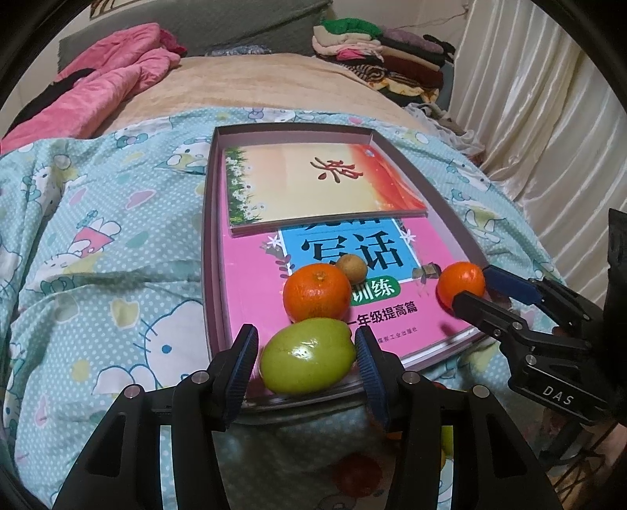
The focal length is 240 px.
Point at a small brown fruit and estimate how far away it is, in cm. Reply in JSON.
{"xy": [352, 268], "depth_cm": 16.2}
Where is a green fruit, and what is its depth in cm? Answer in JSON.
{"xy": [307, 355], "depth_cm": 10.3}
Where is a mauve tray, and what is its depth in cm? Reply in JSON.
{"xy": [214, 220], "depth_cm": 18.2}
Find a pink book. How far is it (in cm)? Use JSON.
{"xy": [251, 298], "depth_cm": 15.9}
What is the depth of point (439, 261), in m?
0.204
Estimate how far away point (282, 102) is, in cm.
40.7
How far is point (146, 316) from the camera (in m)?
0.139
